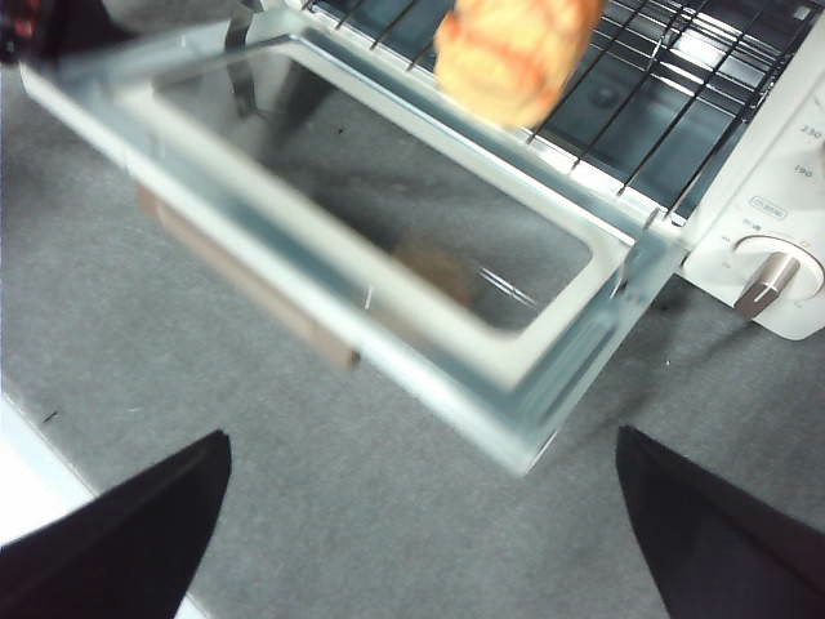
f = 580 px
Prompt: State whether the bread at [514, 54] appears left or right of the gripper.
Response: In the photo, the bread at [514, 54] is found to the right of the gripper.

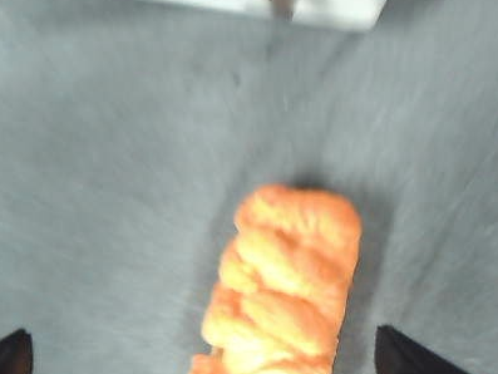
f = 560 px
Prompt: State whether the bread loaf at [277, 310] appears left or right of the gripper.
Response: In the photo, the bread loaf at [277, 310] is found to the right of the gripper.

